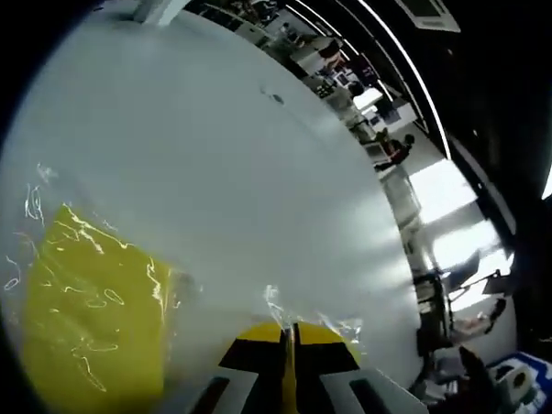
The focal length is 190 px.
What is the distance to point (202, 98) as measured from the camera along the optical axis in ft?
0.682

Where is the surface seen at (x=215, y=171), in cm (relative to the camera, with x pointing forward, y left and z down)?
(16.9, 5.4, -3.3)

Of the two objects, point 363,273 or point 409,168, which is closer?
point 363,273

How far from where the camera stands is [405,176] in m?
1.142

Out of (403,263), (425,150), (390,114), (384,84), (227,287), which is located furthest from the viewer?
(384,84)

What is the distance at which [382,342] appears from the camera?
0.730 ft

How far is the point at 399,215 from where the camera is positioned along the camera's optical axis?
1.218 meters

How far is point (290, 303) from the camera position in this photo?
0.151m

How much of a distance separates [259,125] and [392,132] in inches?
266.68

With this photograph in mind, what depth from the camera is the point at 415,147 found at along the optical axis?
4688 mm

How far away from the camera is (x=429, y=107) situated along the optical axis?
3.417 metres

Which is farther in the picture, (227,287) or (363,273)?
(363,273)

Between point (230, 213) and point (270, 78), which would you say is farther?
point (270, 78)

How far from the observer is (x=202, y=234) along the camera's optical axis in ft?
0.429

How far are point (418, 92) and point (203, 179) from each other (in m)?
5.874

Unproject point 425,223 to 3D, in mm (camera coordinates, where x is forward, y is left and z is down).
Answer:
(3660, -3563, 273)

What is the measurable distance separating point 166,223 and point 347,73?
3.382m

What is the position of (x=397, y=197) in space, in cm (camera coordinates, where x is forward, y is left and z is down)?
(118.5, -85.3, -9.1)

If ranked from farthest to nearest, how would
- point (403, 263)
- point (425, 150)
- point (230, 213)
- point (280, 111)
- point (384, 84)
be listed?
point (384, 84)
point (425, 150)
point (403, 263)
point (280, 111)
point (230, 213)

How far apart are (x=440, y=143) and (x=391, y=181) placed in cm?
518.7

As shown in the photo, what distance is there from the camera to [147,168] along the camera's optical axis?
0.121m

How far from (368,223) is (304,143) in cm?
22.7

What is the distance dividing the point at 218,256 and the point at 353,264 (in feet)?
0.690
